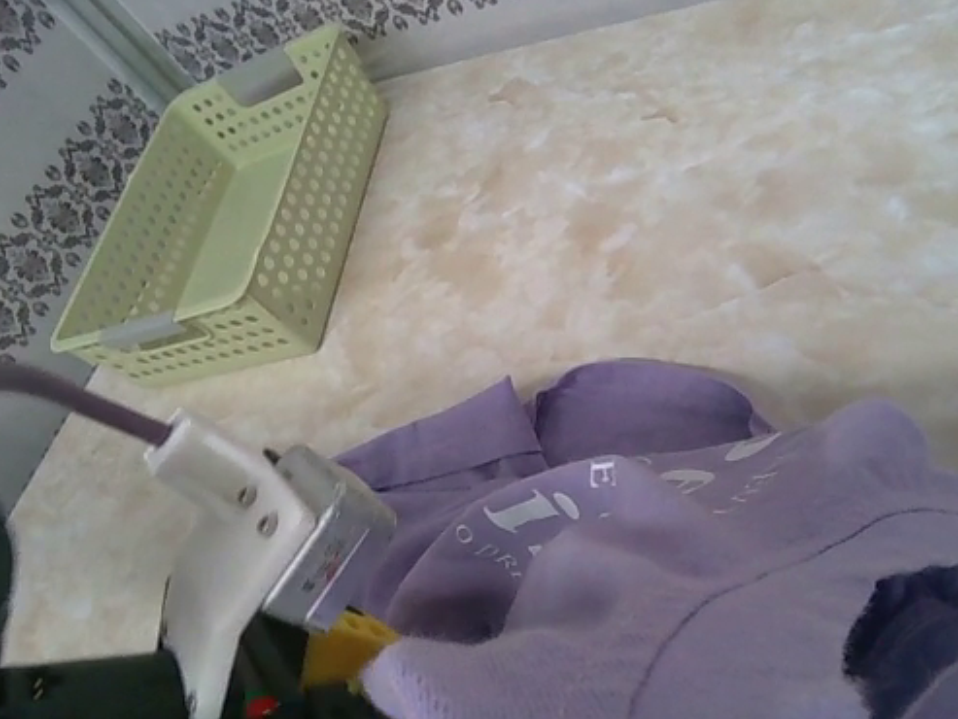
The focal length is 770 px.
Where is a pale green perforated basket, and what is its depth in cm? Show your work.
Location: (218, 261)
Edge pixels: (164, 383), (337, 29)
Size in the image = √((337 − 164)² + (383 − 29)²) = 394 px
Physical size ≈ 31.9 cm
Depth = focal length × physical size / size in the image = 770 × 31.9 / 394 = 62.3 cm
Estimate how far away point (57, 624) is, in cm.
54.6
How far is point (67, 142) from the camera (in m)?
0.738
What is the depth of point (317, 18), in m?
0.686
